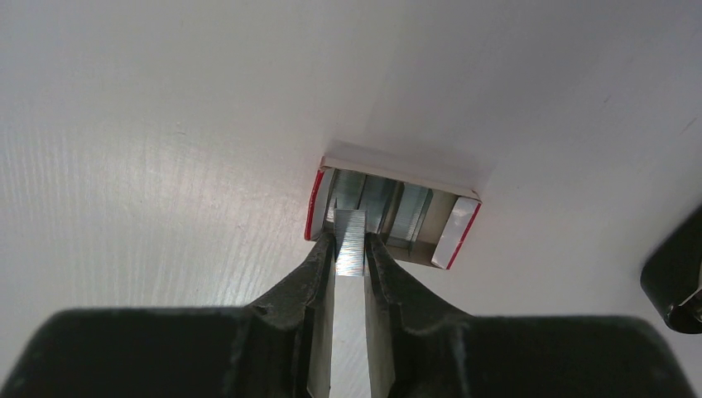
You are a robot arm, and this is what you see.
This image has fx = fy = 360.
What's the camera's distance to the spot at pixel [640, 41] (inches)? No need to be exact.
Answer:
5 inches.
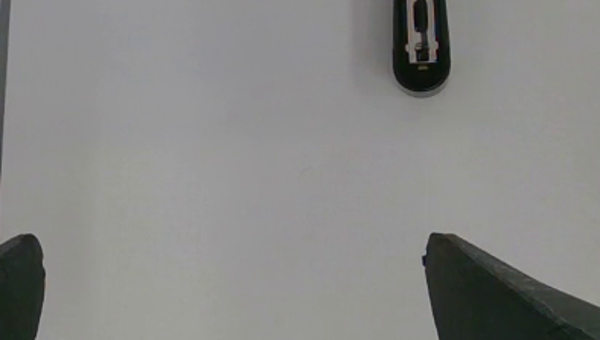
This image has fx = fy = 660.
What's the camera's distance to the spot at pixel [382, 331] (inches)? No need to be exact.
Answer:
13 inches.
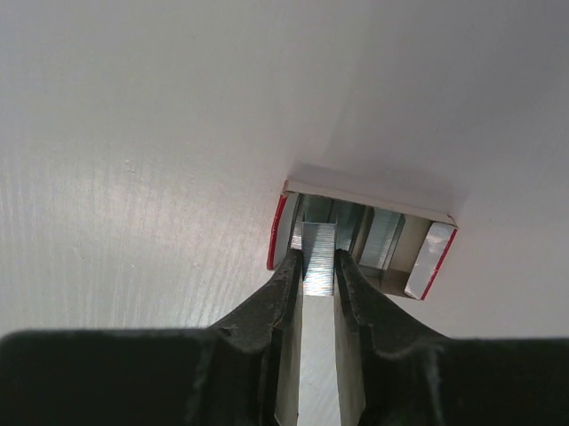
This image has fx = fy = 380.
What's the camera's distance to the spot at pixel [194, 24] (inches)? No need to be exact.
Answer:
5 inches.
